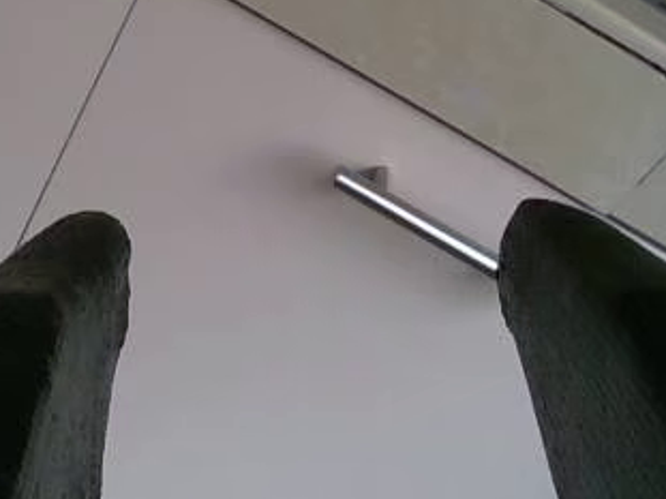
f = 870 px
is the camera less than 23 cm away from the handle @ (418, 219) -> No.
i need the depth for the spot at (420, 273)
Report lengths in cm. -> 45.5 cm.
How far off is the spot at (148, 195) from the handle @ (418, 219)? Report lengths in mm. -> 141 mm.
